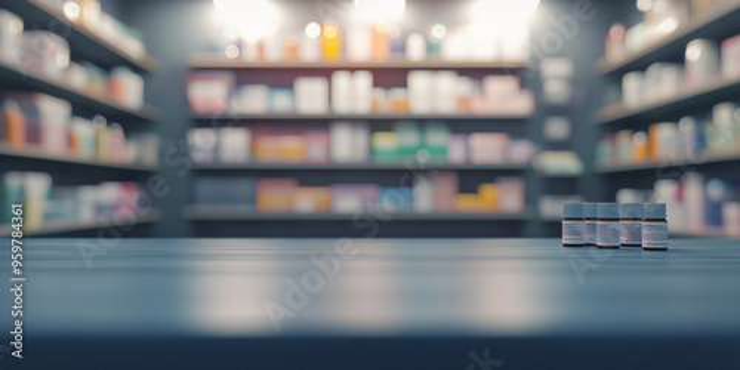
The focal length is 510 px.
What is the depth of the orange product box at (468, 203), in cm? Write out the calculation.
Endpoints: (453, 204), (481, 204)
True size ~ 23.0 cm
Apparent size = 481 - 453 = 28 px
Depth = focal length * true size / apparent size = 510 * 23.0 / 28 = 418.9 cm
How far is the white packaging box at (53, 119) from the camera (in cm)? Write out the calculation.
Endpoints: (54, 96), (48, 151)
True size ~ 32.5 cm
Apparent size = sqrt((54 - 48)**2 + (151 - 96)**2) = 55 px
Depth = focal length * true size / apparent size = 510 * 32.5 / 55 = 301.4 cm
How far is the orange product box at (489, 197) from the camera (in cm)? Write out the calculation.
Endpoints: (488, 183), (488, 211)
True size ~ 22.9 cm
Apparent size = 211 - 183 = 28 px
Depth = focal length * true size / apparent size = 510 * 22.9 / 28 = 417.1 cm
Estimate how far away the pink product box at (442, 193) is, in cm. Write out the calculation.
Endpoints: (444, 170), (444, 211)
True size ~ 33.8 cm
Apparent size = 211 - 170 = 41 px
Depth = focal length * true size / apparent size = 510 * 33.8 / 41 = 420.4 cm
